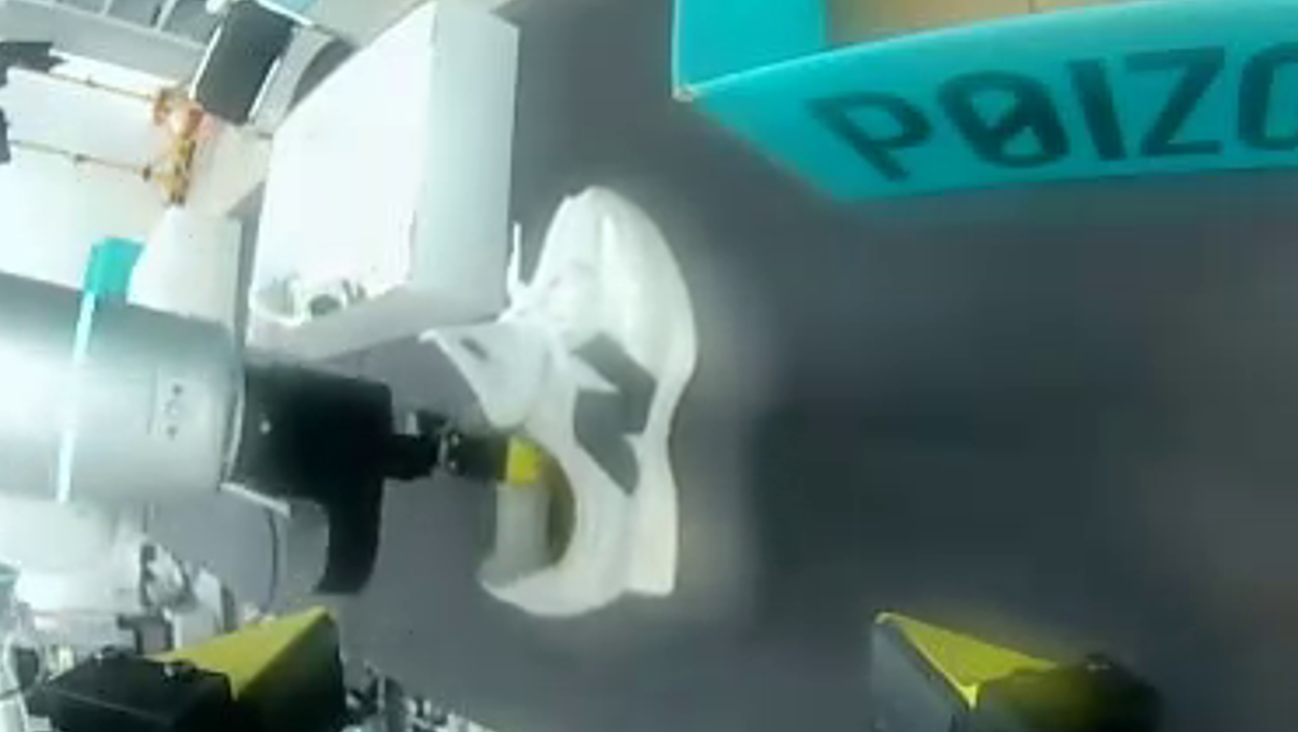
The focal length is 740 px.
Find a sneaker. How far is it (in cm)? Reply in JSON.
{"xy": [586, 366], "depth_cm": 46.1}
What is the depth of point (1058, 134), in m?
0.282
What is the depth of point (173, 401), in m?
0.277
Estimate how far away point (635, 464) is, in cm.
47.5
